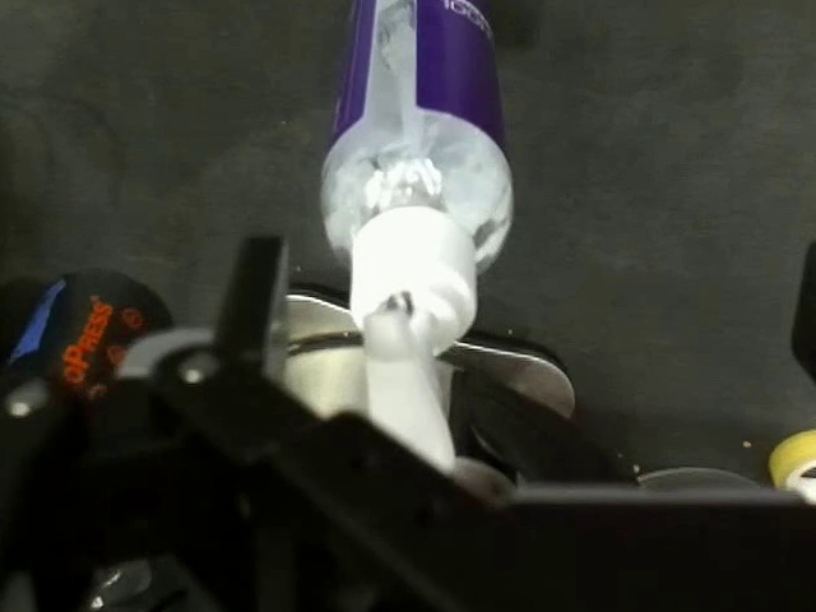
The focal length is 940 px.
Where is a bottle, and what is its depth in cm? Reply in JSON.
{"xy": [415, 174], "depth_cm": 20.8}
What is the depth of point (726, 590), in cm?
8.3
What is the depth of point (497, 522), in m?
0.08
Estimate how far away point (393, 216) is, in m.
0.20
